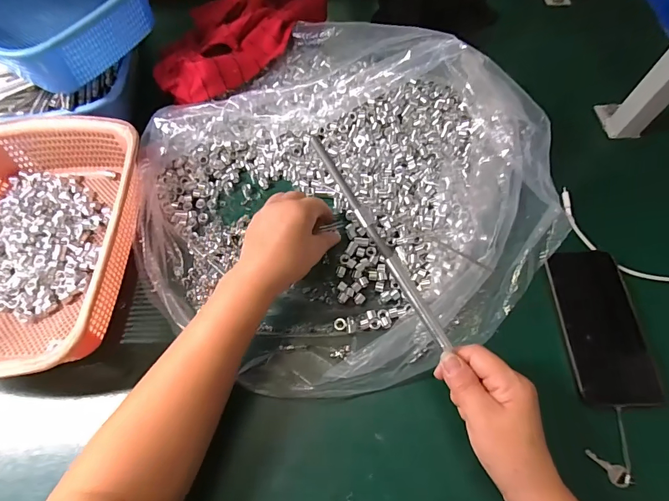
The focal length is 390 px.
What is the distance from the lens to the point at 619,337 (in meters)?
0.387

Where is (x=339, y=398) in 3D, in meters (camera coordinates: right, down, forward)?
(0.005, 0.145, 0.378)

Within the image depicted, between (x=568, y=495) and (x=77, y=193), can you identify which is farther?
(x=77, y=193)

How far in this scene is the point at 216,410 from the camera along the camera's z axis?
32.6cm

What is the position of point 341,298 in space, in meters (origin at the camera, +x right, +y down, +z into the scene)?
(0.008, 0.053, 0.422)

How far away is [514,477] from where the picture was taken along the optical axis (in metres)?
0.291

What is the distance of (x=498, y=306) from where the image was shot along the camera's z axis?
15.54 inches

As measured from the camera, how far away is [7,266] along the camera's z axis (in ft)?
1.409

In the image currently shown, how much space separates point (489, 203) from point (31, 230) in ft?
1.725

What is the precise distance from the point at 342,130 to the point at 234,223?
0.594 ft

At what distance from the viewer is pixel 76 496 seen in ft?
0.844

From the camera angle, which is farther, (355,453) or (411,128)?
(411,128)

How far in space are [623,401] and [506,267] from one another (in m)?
0.160

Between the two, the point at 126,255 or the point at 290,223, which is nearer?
the point at 290,223

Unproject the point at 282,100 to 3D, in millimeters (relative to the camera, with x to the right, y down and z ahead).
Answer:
(-69, -198, 510)

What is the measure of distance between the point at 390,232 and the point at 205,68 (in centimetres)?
30.2

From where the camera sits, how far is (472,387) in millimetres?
317

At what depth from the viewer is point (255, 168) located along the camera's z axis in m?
0.500

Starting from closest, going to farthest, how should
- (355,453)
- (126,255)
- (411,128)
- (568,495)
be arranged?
(568,495), (355,453), (126,255), (411,128)

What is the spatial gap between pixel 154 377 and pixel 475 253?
33.2 cm

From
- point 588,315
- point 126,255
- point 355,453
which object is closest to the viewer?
point 355,453

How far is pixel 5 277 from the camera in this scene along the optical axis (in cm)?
42.7

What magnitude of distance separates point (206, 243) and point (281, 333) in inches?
5.50
